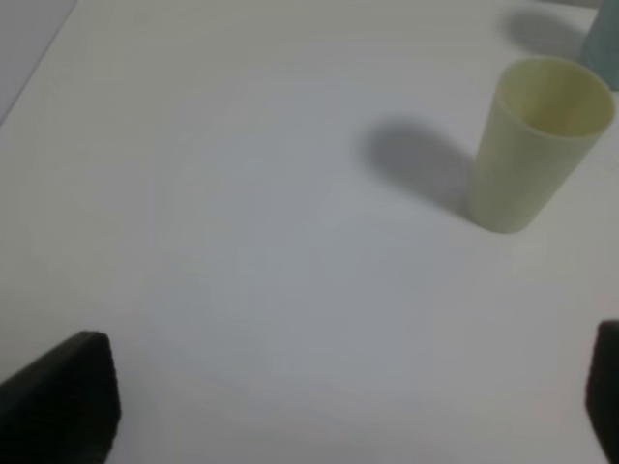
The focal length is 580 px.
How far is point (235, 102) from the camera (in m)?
0.455
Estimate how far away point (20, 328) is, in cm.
32.3
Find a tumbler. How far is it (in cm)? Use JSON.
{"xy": [532, 156], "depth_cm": 31.6}
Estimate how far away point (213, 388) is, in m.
0.309
